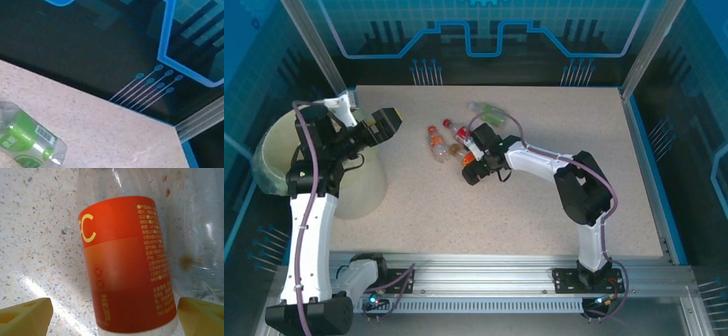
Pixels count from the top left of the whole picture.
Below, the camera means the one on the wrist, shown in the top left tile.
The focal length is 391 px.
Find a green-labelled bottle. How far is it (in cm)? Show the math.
Position in the image: (27, 137)
Edges: (3, 150), (29, 116)
Apparent size = √((29 - 3)² + (150 - 116)²) = 43 px
Physical size ≈ 6.4 cm
Depth = focal length · physical size / apparent size = 391 · 6.4 / 43 = 58.2 cm
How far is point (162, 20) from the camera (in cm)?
70.3
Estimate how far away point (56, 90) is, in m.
0.764
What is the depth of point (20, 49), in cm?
69.9
